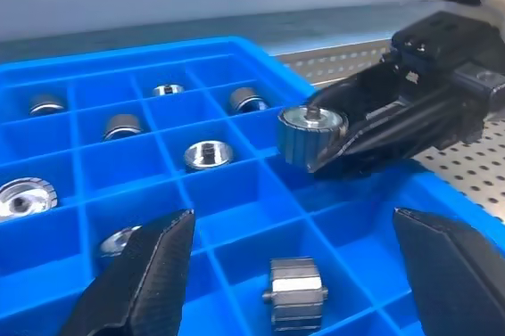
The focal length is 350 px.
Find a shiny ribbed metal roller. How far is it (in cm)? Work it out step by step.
Pixel: (309, 129)
Endpoints: (277, 135), (337, 138)
Size in pixels = √((337 - 277)² + (138 - 135)²) = 60 px
Physical size ≈ 3.1 cm
Depth = focal length · physical size / size in pixels = 350 · 3.1 / 60 = 18.1 cm
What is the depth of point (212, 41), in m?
0.33
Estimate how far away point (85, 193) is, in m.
0.20
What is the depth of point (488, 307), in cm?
6.4
